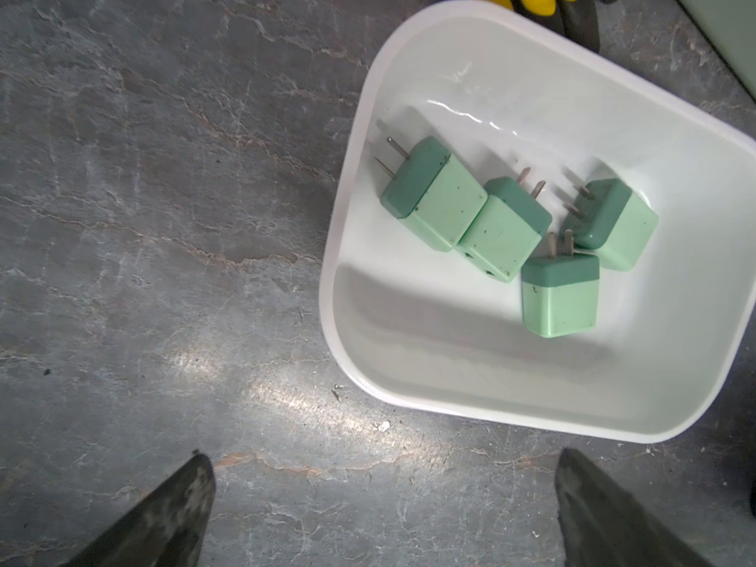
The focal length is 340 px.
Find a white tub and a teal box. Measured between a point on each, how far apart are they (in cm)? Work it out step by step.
White tub: pixel (474, 78), depth ≈ 17.5 cm
Teal box: pixel (434, 195), depth ≈ 18.0 cm
Difference in the image plane ≈ 5.9 cm
Depth difference = 18.0 − 17.5 = 0.5 cm
Total distance = √(difference in the image plane² + depth difference²) = √(5.9² + 0.5²) = 5.9 cm
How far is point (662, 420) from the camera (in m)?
0.20
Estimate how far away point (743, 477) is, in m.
0.31
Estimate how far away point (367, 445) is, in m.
0.23
